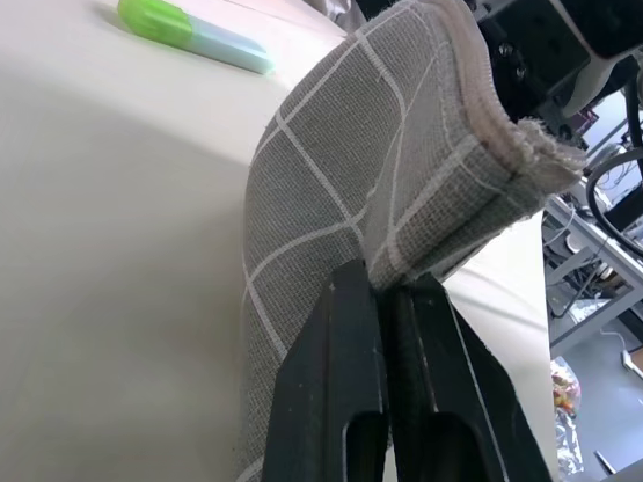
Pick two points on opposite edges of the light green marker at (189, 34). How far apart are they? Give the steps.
Actual size: about 11.1 cm
Endpoints: (118, 2), (269, 71)
Size in the image = sqrt((269 - 118)^2 + (71 - 2)^2) = 166 px
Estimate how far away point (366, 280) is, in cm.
7.3
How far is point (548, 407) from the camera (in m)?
0.261
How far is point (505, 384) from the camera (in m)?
0.064
